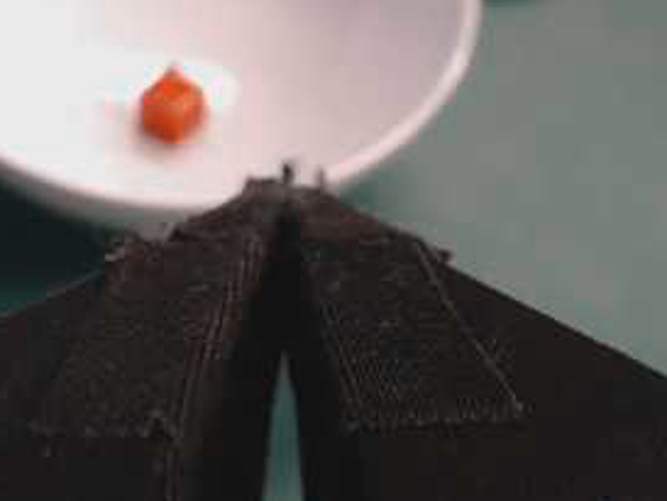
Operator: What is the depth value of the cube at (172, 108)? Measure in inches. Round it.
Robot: Depth: 12 inches.
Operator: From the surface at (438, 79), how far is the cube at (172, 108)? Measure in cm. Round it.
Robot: Roughly 5 centimeters.
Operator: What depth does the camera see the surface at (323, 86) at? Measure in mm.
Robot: About 303 millimeters from the camera.
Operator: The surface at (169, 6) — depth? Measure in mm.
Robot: Roughly 321 millimeters.
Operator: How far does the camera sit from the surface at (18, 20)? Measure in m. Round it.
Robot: Approximately 0.30 meters.
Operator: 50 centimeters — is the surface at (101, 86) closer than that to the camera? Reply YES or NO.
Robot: YES
